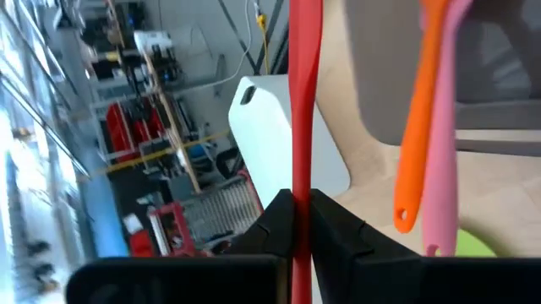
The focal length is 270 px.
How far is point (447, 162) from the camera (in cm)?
14.2
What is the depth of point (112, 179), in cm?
404.8
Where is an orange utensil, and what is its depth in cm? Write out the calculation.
Pixel: (422, 110)
Edge pixels: (409, 114), (431, 117)
Span in pixels = sqrt((431 - 409)^2 + (117 - 114)^2) = 22 px
True span: about 1.2 cm
Depth = focal length * true span / span in pixels = 270 * 1.2 / 22 = 14.7 cm
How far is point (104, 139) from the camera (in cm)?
396.3
